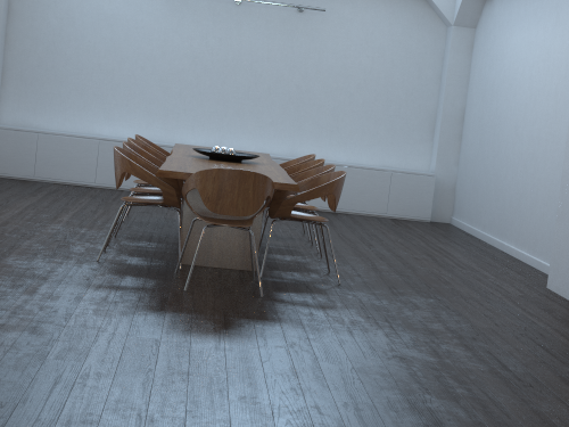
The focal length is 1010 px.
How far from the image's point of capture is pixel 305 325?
6.04m

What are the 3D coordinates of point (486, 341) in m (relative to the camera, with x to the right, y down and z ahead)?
(1.23, 0.78, 6.15)

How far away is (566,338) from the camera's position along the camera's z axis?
255 inches

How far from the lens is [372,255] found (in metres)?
9.32

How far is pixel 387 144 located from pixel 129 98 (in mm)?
3403

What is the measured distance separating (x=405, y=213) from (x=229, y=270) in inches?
222

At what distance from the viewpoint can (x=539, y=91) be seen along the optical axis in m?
10.1

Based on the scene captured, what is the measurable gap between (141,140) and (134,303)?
3.78 metres

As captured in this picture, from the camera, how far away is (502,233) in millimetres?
10900

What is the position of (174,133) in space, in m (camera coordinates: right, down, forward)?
(-1.41, -1.03, 13.02)

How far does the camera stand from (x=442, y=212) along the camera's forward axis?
1311 cm

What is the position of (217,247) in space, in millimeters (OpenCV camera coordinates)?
(-502, 257, 7682)

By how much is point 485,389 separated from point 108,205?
6.60 metres

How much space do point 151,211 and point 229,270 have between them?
3.33 m

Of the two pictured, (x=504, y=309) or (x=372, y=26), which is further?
(x=372, y=26)

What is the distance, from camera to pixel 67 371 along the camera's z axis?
179 inches

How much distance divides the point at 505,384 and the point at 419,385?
51 centimetres

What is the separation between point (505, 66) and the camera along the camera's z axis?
1137 centimetres

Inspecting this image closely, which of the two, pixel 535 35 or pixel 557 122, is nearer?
pixel 557 122

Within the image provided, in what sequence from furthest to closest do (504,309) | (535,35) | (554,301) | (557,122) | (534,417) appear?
(535,35) > (557,122) > (554,301) > (504,309) > (534,417)

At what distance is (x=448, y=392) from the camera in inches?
193

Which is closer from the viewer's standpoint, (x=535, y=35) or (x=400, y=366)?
(x=400, y=366)

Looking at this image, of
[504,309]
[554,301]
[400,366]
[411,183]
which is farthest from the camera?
[411,183]
